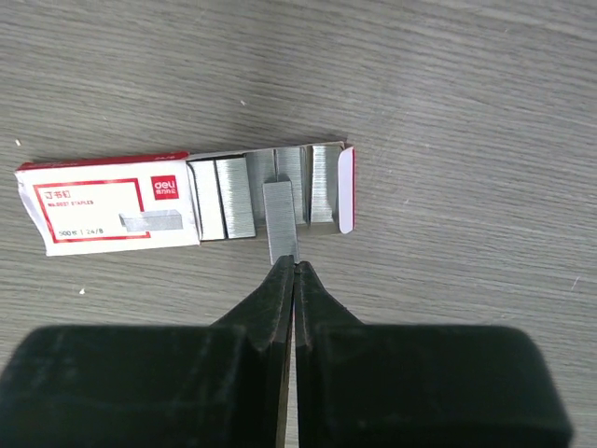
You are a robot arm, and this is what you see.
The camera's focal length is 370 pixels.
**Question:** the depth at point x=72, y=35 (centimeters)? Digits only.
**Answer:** 13.5

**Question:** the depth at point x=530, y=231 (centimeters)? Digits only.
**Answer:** 17.9

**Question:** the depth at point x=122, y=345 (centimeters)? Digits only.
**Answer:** 3.3

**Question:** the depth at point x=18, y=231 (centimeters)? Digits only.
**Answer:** 16.5

